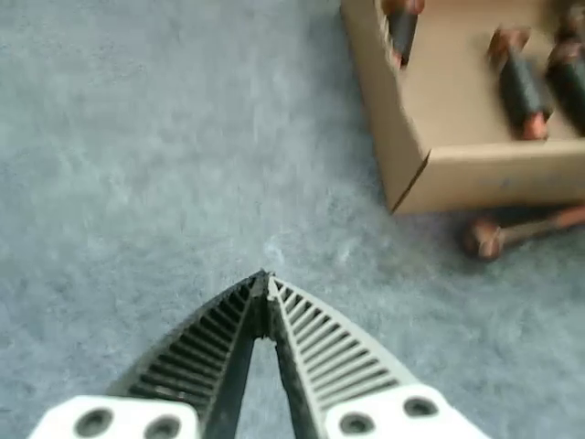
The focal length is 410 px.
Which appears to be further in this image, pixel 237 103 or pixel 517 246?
pixel 237 103

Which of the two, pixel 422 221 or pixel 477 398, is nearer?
pixel 477 398

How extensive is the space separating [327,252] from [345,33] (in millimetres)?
142

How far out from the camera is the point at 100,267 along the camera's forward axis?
184 mm

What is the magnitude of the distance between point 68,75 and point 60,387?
0.535 feet

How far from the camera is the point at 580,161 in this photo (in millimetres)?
169

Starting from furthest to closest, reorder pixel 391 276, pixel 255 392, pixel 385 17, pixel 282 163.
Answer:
pixel 385 17 > pixel 282 163 > pixel 391 276 > pixel 255 392

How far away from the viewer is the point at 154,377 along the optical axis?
8.6 cm

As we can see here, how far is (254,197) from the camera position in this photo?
0.662 feet

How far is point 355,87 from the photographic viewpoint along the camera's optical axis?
233 millimetres

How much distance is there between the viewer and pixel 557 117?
0.229 metres

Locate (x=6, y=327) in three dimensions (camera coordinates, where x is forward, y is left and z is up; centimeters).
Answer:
(17.2, 11.9, -4.5)

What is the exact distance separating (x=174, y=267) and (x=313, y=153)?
89mm

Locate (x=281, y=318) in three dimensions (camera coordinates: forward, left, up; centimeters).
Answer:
(11.0, 0.3, -2.7)

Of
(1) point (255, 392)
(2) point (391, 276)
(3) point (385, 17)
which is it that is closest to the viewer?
(1) point (255, 392)

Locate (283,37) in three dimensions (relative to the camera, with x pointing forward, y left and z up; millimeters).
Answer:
(247, 5, 109)

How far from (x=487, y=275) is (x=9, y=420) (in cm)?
20.7

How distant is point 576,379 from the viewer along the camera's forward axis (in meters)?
0.173

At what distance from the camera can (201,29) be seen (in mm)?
246

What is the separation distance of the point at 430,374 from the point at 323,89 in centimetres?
15.5

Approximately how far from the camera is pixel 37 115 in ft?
0.712

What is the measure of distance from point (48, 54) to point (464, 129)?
236mm

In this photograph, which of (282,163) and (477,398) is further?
(282,163)
